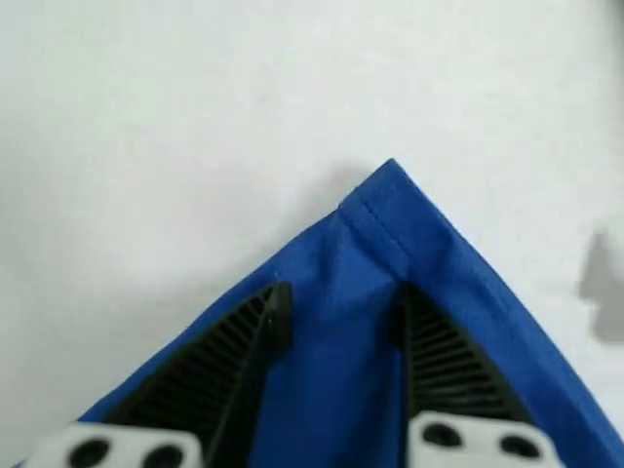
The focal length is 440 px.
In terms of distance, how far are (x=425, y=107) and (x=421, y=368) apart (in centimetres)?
9.0

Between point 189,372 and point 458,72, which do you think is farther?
point 458,72

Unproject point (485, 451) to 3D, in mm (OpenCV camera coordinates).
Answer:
(28, 35, 72)

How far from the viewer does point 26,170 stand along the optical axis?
0.153 metres

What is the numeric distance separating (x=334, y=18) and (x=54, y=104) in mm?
103

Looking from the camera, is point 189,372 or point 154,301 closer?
point 189,372

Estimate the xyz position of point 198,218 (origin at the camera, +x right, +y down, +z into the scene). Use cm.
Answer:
(-3.8, -0.5, 14.9)

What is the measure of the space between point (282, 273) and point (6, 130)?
0.112 m

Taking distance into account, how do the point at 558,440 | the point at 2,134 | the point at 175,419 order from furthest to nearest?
the point at 2,134, the point at 558,440, the point at 175,419

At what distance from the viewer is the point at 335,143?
149 millimetres

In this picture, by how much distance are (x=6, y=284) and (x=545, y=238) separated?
0.179 meters

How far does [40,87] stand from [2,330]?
0.085 metres

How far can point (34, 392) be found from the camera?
0.145 metres

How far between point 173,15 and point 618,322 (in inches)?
7.12

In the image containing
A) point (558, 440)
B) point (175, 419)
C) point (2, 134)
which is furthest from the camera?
point (2, 134)

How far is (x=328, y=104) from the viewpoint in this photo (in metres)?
0.151

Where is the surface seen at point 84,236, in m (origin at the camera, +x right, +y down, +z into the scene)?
(-0.077, 0.001, 0.150)

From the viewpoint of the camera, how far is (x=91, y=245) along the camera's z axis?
0.149 meters

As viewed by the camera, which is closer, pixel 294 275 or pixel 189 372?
pixel 189 372

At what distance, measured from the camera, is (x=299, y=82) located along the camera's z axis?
152 millimetres

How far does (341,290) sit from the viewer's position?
133 mm

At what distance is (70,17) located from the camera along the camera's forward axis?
0.523 feet

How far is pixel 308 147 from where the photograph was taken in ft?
0.490
